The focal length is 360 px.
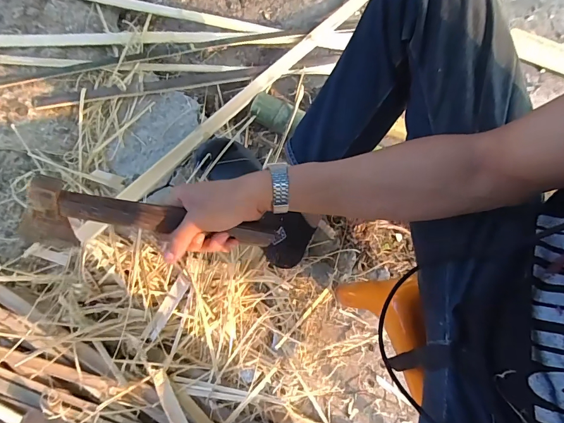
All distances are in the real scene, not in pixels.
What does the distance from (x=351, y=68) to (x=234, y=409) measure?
0.616 metres

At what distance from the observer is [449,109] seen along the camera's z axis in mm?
446

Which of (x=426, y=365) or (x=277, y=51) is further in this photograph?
(x=277, y=51)

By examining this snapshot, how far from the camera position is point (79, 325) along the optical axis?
65.6 cm

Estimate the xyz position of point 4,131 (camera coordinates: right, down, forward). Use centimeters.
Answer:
(-59.0, -17.0, 73.5)

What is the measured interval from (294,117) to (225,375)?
0.543 metres

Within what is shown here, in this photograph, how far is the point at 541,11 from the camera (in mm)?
1000

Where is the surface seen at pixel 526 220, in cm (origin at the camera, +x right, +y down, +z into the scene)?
(28.1, 1.0, 43.3)

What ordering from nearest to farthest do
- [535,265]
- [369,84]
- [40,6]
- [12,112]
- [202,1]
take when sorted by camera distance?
[535,265] < [369,84] < [12,112] < [40,6] < [202,1]

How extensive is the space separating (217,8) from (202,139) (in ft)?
1.519

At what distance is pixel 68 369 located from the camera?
25.63 inches

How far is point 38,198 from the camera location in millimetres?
344

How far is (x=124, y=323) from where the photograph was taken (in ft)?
2.249

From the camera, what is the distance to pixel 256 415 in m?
0.680

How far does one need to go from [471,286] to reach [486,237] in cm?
6.2

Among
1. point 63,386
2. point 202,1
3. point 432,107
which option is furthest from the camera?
point 202,1

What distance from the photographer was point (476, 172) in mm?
373

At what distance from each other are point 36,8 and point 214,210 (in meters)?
0.840

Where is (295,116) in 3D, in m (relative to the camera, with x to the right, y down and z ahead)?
(0.028, -0.211, 0.794)

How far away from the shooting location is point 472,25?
1.389 ft

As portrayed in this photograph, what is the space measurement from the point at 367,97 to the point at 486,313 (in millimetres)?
316

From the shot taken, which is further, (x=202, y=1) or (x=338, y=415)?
(x=202, y=1)

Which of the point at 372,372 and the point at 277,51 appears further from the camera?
the point at 277,51
